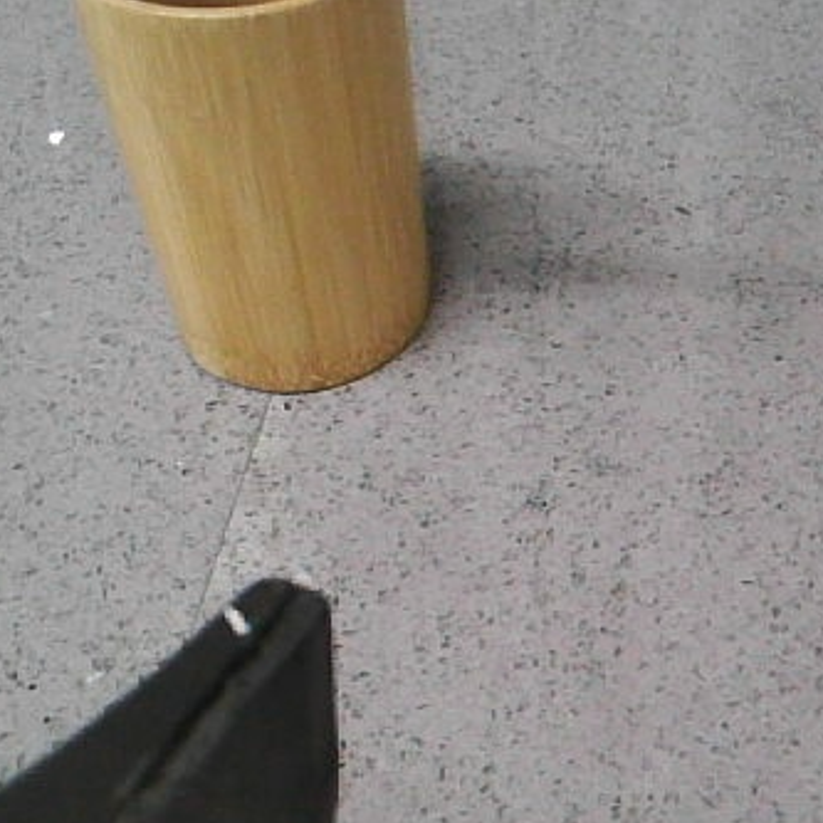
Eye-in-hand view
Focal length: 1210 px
From the camera, how far is the bamboo holder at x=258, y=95? [mm]
Approximately 293mm.
what in-plane offset gets the end effector aligned with the bamboo holder in the wrist cam view
[mm]
Needs 85mm to the left and 20mm up to point at the bamboo holder.
